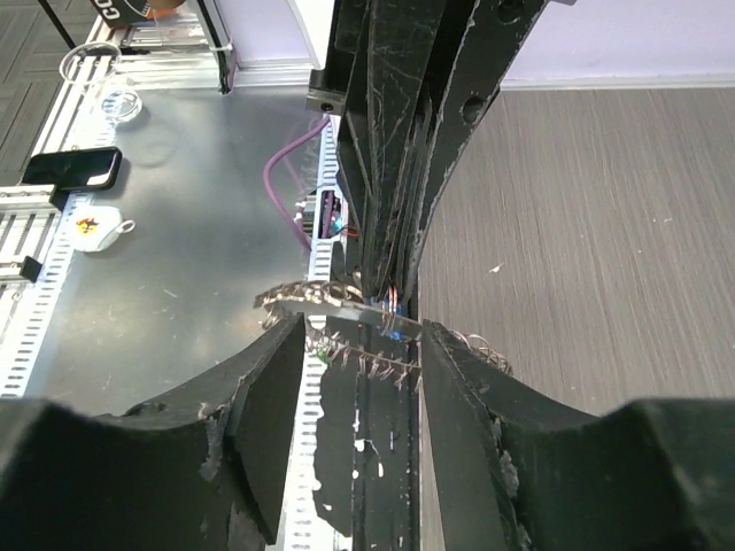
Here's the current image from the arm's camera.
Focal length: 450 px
Q1. Report the depth value at pixel <190, 419>. Give it in centimeters. Format: JSON
A1. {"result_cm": 6.5}

Q2. Report the depth value at pixel <480, 341>. Give it in centimeters. Format: JSON
A2. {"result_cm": 53.4}

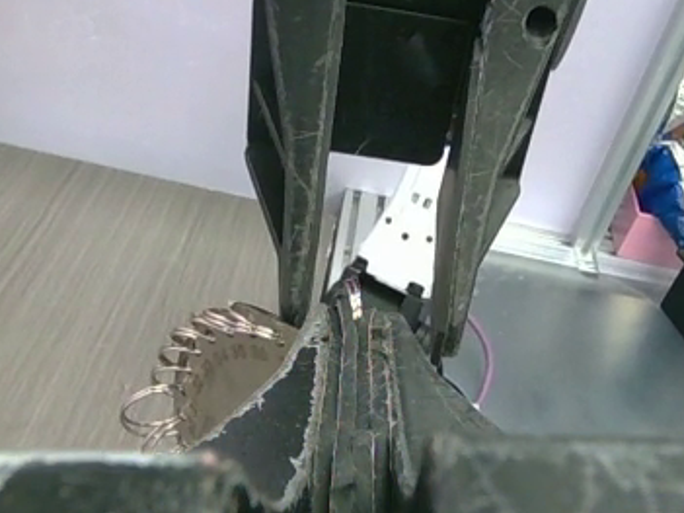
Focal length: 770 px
Q3. Report the depth value at pixel <117, 77>. Give it in centimeters. Format: JSON
A3. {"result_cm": 84.5}

Q4. Report the depth value at pixel <435, 391>. Give it in centimeters. Format: JSON
A4. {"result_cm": 9.8}

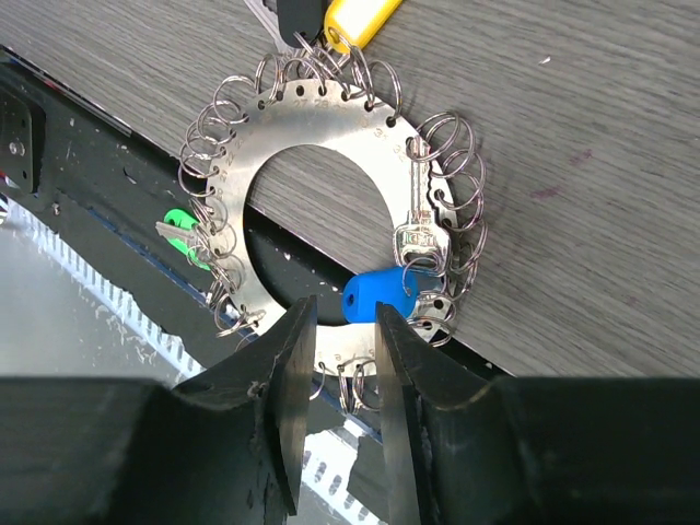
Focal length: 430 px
Q5. Report the depth value at pixel <323, 256>. Give it in centimeters. Format: JSON
A5. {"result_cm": 20.9}

Q6. Report the depth value at pixel <361, 264>. Give it in centimeters. Format: JSON
A6. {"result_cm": 19.3}

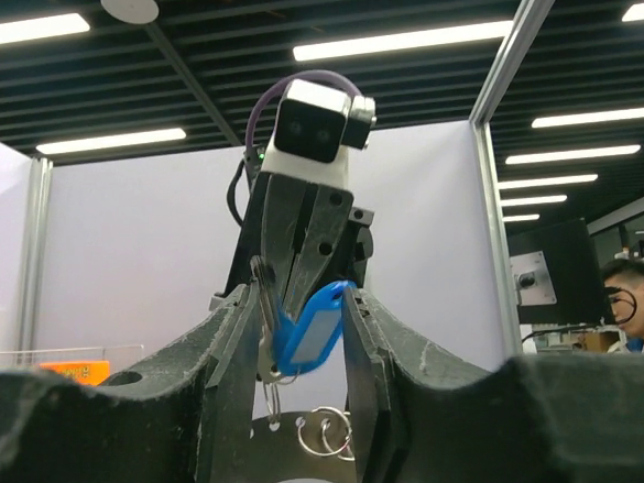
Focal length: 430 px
Q7. Report the depth value at pixel <630, 213>. Give it in centimeters. Format: JSON
A7. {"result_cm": 545.5}

Q8. Report the depth value at pixel <402, 330>. Give it in centimeters. Format: JSON
A8. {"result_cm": 10.0}

